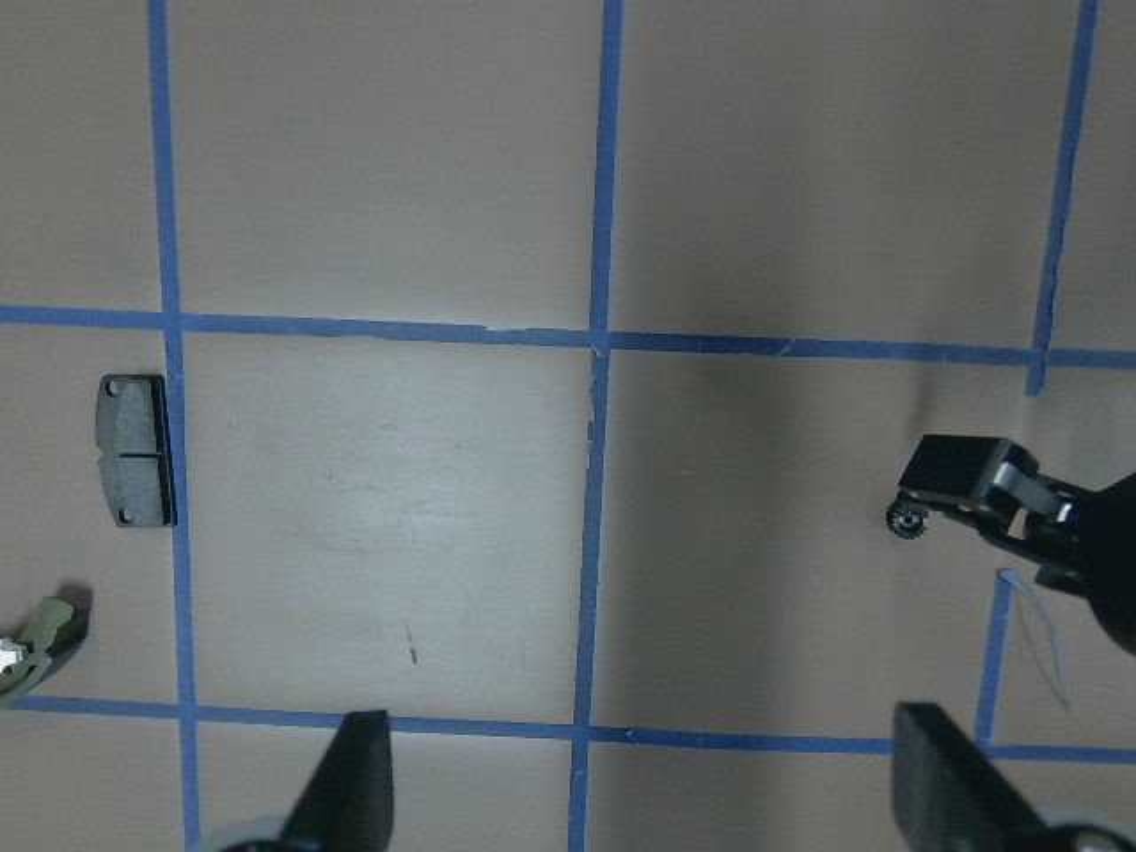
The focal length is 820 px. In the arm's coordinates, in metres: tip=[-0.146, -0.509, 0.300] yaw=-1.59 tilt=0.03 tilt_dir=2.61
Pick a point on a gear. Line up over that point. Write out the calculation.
Gear: at (906, 519)
Spot straight below the gripper: (607, 452)
Error right in the picture ~ 0.169 m
Error up in the picture ~ -0.040 m
Picture right, in the arm's axes = (cos(yaw), sin(yaw)) = (cos(-1.59), sin(-1.59)) = (-0.019, -1.000)
Picture up, in the arm's axes = (-sin(yaw), cos(yaw)) = (1.000, -0.019)
Move = error right * picture right + error up * picture up = 0.169 * (-0.019, -1.000) + (-0.040) * (1.000, -0.019) = (-0.043, -0.168) m
Goal = tip + move = (-0.146, -0.509) + (-0.043, -0.168) = (-0.189, -0.677) m
Length of the move = sqrt((-0.043)**2 + (-0.168)**2) = 0.173 m
Already lined up (within 0.02 m)? 0.173 >= 0.02, so no
